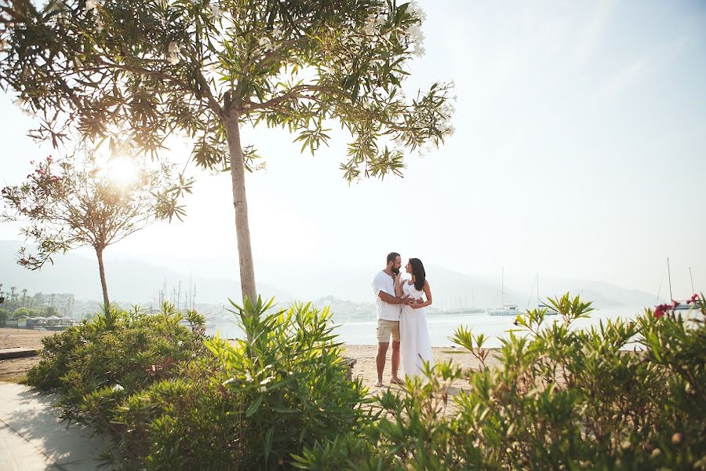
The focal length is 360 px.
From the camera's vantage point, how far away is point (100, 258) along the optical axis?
37.0ft

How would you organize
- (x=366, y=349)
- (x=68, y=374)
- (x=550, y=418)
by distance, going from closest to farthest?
(x=550, y=418)
(x=68, y=374)
(x=366, y=349)

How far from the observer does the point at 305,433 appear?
6.02 feet

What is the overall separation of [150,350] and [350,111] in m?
3.67

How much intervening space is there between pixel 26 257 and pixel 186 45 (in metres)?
12.7

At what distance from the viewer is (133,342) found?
176 inches

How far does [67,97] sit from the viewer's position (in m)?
3.63

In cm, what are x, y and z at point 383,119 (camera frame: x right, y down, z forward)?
(38, -146, 458)

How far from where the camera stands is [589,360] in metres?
1.33

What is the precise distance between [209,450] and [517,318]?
1.74 meters

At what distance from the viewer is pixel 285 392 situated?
193 cm

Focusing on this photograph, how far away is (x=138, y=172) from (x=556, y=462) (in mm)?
13687

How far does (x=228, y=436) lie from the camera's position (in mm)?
1897

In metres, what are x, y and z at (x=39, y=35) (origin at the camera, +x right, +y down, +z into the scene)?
(-2.53, -1.61, 2.93)

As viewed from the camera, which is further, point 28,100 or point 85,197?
point 85,197

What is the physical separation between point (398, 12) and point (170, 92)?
294 cm

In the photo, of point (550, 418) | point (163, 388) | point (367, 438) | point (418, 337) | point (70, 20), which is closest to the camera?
point (550, 418)

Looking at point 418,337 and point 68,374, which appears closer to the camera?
point 68,374

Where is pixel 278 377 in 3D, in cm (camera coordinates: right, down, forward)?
(-40, 75, 191)

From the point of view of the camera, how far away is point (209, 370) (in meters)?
2.58

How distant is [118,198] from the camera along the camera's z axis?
11883mm

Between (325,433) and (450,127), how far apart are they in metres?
4.06

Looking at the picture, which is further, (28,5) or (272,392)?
(28,5)
